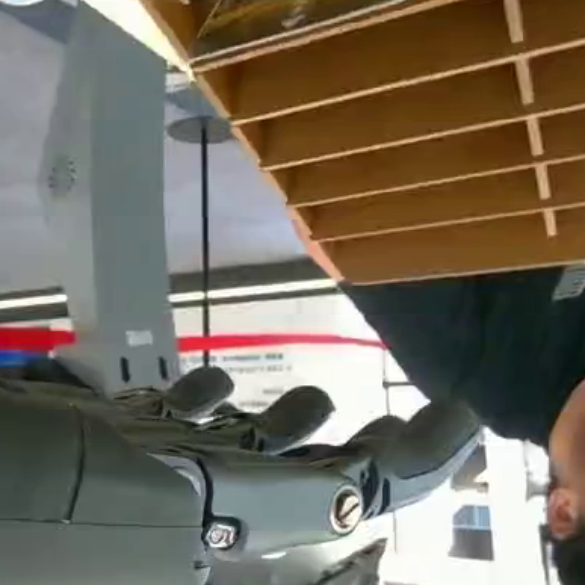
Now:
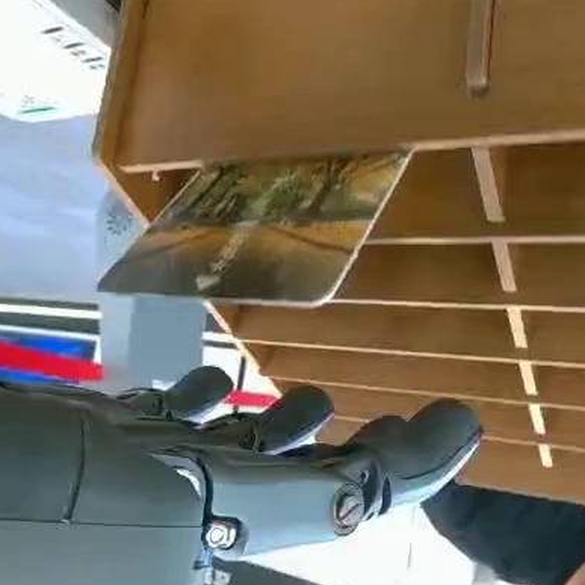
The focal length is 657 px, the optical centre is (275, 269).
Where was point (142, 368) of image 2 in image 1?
[115, 321]
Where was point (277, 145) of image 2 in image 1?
out of view
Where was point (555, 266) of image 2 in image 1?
[556, 2]
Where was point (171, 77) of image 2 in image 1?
out of view
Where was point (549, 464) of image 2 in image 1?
[553, 232]
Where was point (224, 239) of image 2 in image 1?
out of view
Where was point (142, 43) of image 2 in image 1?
out of view
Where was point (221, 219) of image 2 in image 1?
out of view
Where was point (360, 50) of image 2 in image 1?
out of view
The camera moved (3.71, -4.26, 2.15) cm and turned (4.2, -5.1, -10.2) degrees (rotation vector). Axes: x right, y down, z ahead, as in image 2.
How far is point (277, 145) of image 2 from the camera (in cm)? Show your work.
In image 1: out of view, so can't triangulate
Estimated depth ≈ 14.9 cm
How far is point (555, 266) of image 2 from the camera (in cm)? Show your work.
In image 1: (556, 2)
Lens distortion: small
Corrected for the turn = (556, 2) rotated by (-4.2, 5.1, 10.2) degrees = (660, 105)
Disparity in y = 105 − 266 = -161 px
Pixels from centre = 105 − 269 = -164 px
Depth = (focal length × move down − pixels from centre × move ahead) ÷ disparity = (657 × (-4.26) − (-164) × 2.15) ÷ (-161) = (-2798.82 − (-352.6)) ÷ (-161) = -2446.22 ÷ (-161) = 15.2 cm
